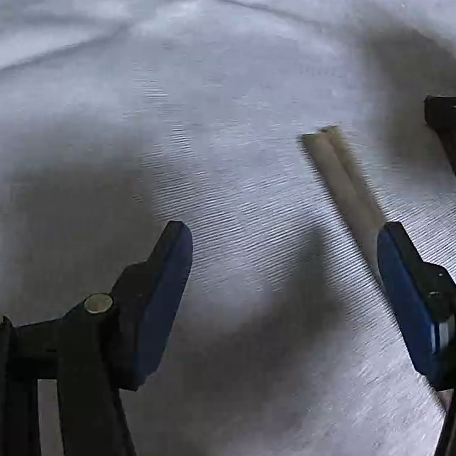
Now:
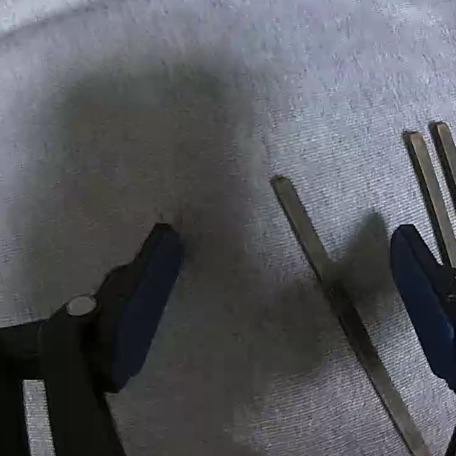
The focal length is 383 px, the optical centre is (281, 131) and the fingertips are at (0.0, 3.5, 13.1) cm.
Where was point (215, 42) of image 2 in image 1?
[171, 77]
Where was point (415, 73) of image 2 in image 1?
[332, 94]
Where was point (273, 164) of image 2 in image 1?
[227, 174]
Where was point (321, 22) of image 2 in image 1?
[253, 60]
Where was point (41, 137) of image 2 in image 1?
[29, 157]
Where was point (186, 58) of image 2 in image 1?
[149, 90]
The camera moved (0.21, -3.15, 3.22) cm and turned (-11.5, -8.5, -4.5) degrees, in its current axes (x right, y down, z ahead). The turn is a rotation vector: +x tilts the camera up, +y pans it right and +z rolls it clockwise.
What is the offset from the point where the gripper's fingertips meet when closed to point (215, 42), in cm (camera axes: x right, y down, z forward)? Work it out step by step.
Same point in image 1: (171, 77)
Lens distortion: small
With the camera's turn undone = (171, 77) rotated by (11.5, 8.5, 4.5) degrees = (234, -8)
Disparity in y = -8 - 42 = -50 px
Pixels from centre = -8 - 131 = -139 px
Depth = (focal length * move down - pixels from centre * move ahead) / disparity = (383 * (-3.15) - (-139) * 3.22) / (-50) = (-1206.45 - (-447.58)) / (-50) = -758.87 / (-50) = 15.2 cm
Right of the camera = (x - centre x) * depth / focal length = (215 - 281) * 15.2 / 383 = -2.6 cm
Down from the camera = (y - centre y) * depth / focal length = (42 - 131) * 15.2 / 383 = -3.5 cm
From the fingertips = (right, down, depth) - fingertips = (-2.6, -3.5, 15.2) - (0.0, 3.5, 13.1) = (-2.6, -7.0, 2.1) cm
Is that point where the fingertips would close? no
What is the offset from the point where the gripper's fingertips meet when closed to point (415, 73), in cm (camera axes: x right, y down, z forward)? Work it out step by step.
Same point in image 1: (332, 94)
Lens distortion: small
With the camera's turn undone = (332, 94) rotated by (11.5, 8.5, 4.5) degrees = (401, 18)
Disparity in y = 18 - 73 = -55 px
Pixels from centre = 18 - 131 = -113 px
Depth = (focal length * move down - pixels from centre * move ahead) / disparity = (383 * (-3.15) - (-113) * 3.22) / (-55) = (-1206.45 - (-363.86)) / (-55) = -842.59 / (-55) = 15.3 cm
Right of the camera: about 5.7 cm
Down from the camera: about -2.5 cm
From the fingertips = (right, down, depth) - fingertips = (5.7, -2.5, 15.3) - (0.0, 3.5, 13.1) = (5.7, -6.0, 2.2) cm
Is that point where the fingertips would close? no
